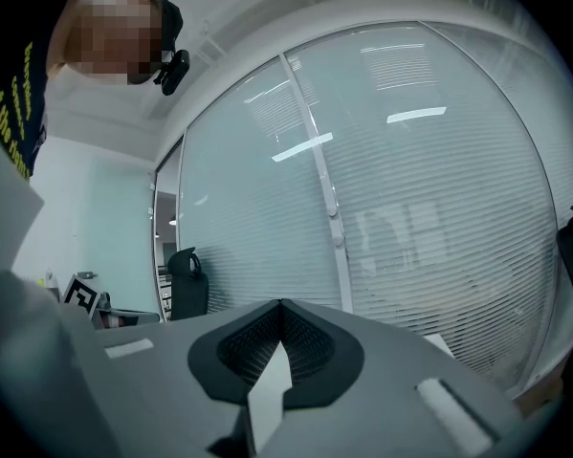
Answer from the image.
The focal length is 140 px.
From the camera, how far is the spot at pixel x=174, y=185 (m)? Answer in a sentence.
The distance from the camera to the spot at pixel x=174, y=185 is 1.623 m.
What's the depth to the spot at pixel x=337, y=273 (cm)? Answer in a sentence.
The camera sees the spot at pixel x=337, y=273 at a depth of 45.6 cm.
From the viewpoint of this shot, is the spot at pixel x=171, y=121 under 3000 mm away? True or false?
true
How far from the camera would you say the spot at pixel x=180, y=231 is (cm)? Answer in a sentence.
Measured from the camera, the spot at pixel x=180, y=231 is 95.1 cm away.
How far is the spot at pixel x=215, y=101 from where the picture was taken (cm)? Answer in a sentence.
Along the camera's viewing axis, the spot at pixel x=215, y=101 is 89.2 cm out.
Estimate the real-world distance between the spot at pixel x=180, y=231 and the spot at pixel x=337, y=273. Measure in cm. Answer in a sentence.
The distance separating the spot at pixel x=180, y=231 and the spot at pixel x=337, y=273 is roughly 110.4 cm.
